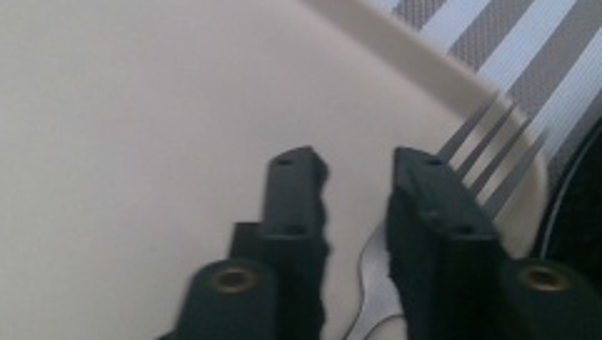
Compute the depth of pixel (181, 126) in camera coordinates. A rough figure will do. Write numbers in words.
Six inches.
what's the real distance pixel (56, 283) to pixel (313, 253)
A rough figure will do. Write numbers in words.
Four inches.
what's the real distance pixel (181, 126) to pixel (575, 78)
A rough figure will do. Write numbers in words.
Five inches.
